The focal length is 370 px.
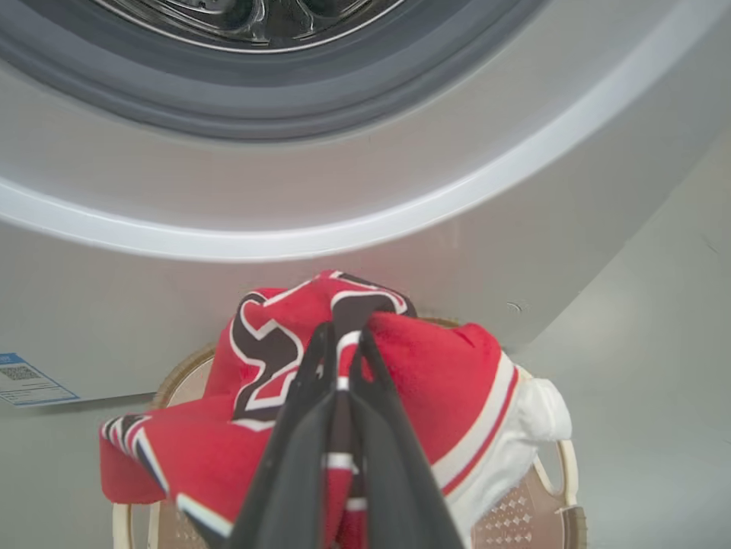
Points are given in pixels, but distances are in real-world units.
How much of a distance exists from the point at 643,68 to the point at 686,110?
4.5 centimetres

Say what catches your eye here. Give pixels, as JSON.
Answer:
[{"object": "clothes", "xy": [443, 380]}, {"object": "basket", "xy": [568, 465]}, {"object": "blue label", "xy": [4, 377]}]

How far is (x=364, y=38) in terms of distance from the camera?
0.161 meters

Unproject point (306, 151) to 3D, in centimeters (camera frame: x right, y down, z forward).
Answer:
(-3.0, -6.2, 18.8)

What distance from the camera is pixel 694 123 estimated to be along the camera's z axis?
212 millimetres

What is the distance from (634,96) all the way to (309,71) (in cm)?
16.0

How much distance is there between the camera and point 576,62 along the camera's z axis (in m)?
0.183

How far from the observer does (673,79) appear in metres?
0.188

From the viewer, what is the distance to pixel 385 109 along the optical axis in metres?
0.186

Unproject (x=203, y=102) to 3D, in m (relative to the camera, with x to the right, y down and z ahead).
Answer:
(-0.073, -0.078, 0.165)

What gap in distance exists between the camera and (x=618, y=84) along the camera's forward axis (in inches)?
7.41

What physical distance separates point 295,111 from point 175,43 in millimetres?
56

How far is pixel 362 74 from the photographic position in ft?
0.564

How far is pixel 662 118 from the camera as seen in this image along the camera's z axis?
20.5 centimetres
